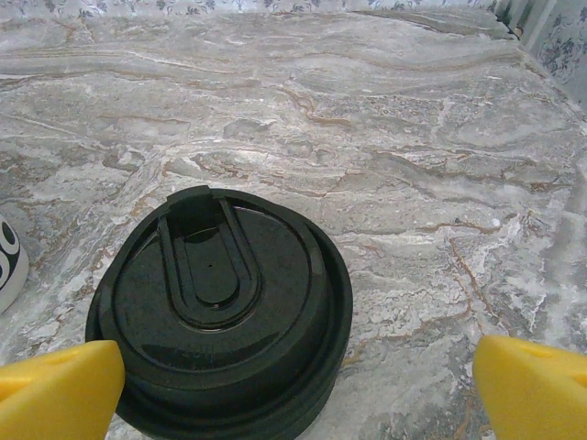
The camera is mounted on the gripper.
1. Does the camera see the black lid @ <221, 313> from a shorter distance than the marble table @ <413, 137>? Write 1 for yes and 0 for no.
1
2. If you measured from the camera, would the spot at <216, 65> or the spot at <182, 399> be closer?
the spot at <182, 399>
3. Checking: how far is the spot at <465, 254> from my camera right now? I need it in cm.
around 18.4 cm
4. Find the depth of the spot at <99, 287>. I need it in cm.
around 11.8 cm
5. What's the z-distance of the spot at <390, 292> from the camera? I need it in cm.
around 17.0 cm
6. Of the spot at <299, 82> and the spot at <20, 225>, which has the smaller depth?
the spot at <20, 225>
